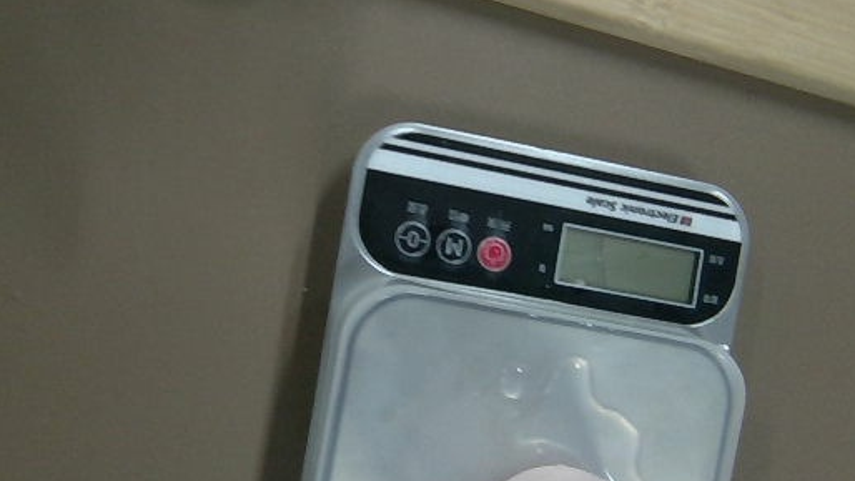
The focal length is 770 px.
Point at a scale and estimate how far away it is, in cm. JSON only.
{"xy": [536, 300], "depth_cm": 26.6}
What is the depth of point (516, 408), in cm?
25.3
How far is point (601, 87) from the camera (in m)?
0.292
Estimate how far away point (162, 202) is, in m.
0.268
